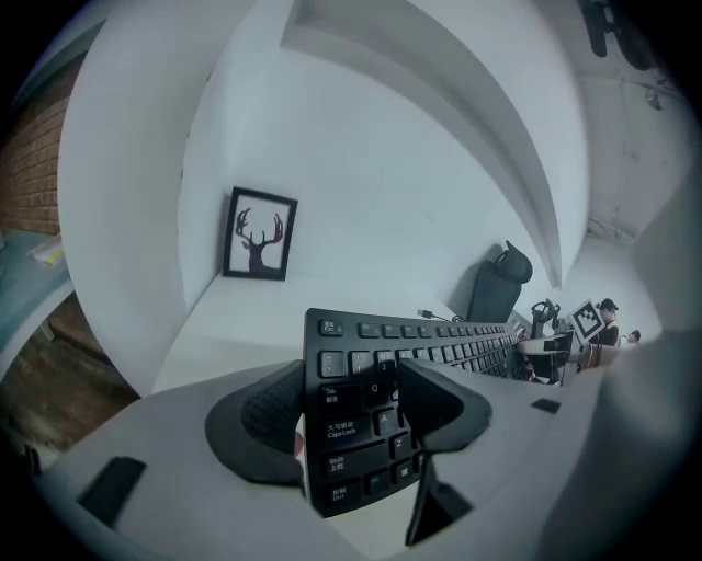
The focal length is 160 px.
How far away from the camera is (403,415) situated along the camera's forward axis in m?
0.098

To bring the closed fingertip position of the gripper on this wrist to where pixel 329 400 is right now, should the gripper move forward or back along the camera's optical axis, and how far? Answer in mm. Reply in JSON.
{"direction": "back", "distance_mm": 19}

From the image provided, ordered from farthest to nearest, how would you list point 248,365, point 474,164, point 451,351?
point 474,164
point 248,365
point 451,351

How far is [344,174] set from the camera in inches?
14.70

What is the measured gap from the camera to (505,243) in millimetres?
725

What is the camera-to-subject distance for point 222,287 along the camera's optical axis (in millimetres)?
299

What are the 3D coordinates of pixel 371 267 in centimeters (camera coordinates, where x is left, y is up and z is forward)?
(-6.1, 3.6, 53.0)

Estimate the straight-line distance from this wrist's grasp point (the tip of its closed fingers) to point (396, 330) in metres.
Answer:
0.032

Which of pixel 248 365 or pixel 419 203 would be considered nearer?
pixel 248 365

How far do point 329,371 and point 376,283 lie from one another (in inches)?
18.96

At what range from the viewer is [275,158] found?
307mm

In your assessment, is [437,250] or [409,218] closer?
[409,218]

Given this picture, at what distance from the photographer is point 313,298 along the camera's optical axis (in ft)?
1.272

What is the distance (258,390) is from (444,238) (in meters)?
0.676

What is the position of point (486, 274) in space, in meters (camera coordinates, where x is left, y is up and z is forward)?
(-0.634, 0.022, 0.659)

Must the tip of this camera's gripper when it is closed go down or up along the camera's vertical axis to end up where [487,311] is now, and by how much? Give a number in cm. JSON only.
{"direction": "down", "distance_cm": 12.2}

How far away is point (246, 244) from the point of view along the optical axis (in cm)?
33.9

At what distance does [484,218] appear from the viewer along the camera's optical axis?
588 mm

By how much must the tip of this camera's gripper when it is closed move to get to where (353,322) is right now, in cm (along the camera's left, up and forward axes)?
(0.7, 2.2, 0.6)

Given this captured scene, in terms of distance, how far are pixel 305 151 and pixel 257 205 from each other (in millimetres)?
167

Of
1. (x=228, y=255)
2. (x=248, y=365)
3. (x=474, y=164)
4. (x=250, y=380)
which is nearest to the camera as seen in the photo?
(x=250, y=380)

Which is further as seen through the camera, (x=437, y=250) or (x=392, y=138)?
(x=437, y=250)

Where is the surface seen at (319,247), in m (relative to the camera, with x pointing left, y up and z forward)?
(0.090, 0.088, 0.445)

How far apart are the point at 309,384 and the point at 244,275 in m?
0.356

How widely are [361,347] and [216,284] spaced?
358 mm

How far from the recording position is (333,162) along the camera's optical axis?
0.351 metres

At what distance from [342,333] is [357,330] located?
0.42 inches
